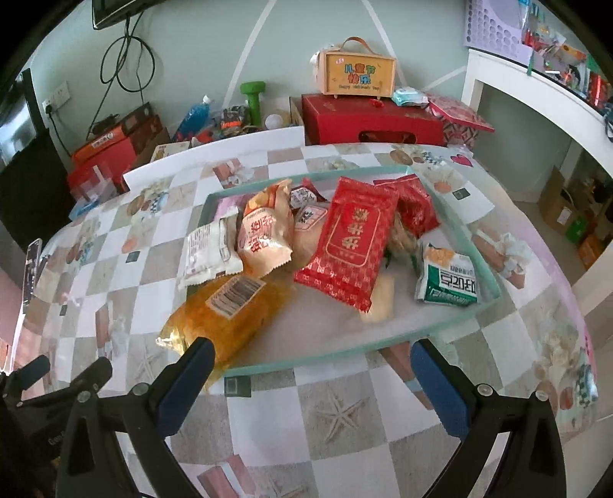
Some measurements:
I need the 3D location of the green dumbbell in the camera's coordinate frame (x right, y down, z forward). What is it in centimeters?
(-15.8, -46.9, 51.3)
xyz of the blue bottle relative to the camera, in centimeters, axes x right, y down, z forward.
(-31.2, -42.2, 48.5)
